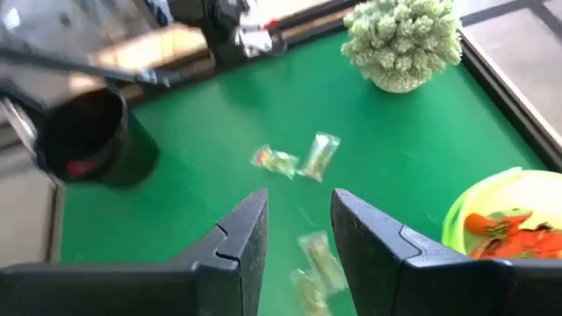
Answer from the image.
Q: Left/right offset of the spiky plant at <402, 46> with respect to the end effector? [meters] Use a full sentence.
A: The lateral offset of the spiky plant at <402, 46> from the gripper fingertips is 0.143 m right.
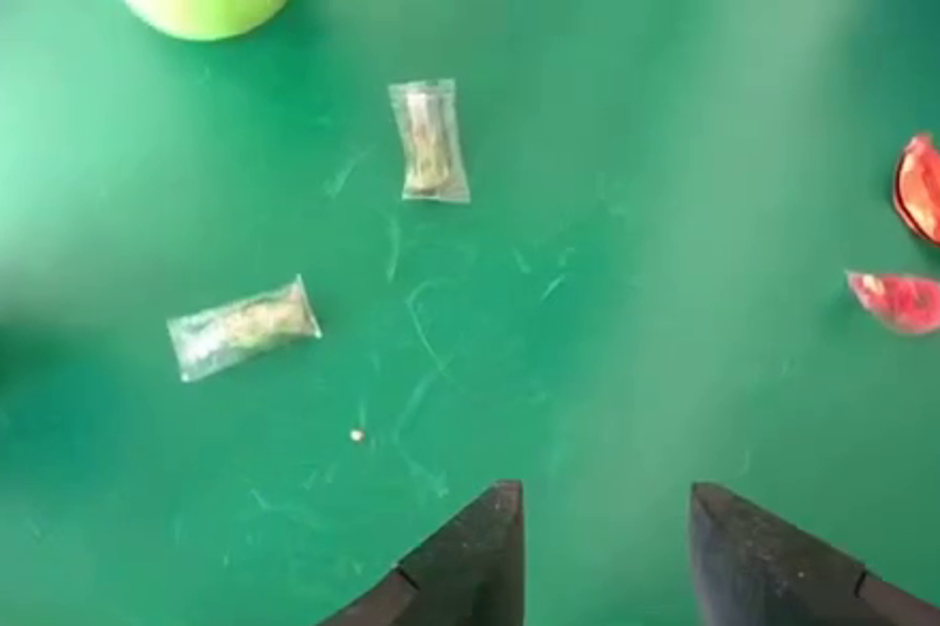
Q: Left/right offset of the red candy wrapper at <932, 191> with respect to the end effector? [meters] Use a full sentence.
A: The lateral offset of the red candy wrapper at <932, 191> from the gripper fingertips is 0.211 m right.
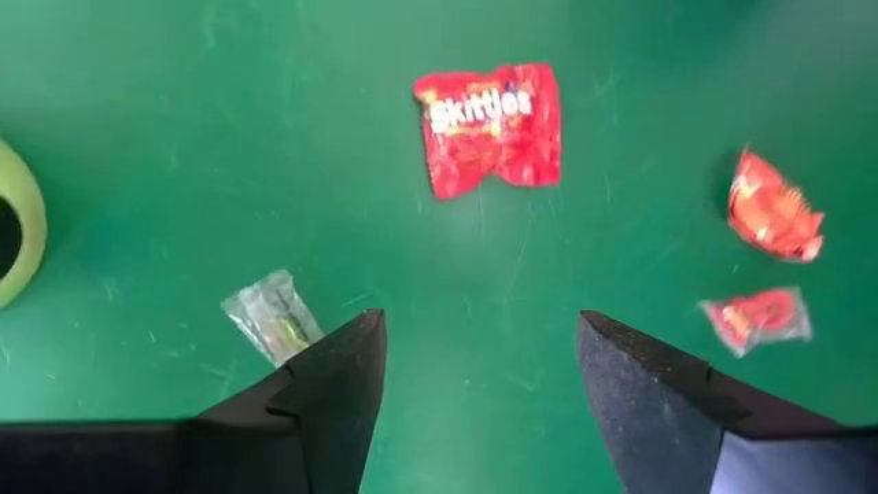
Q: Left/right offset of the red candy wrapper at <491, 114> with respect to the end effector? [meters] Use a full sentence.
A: The lateral offset of the red candy wrapper at <491, 114> from the gripper fingertips is 0.016 m right.
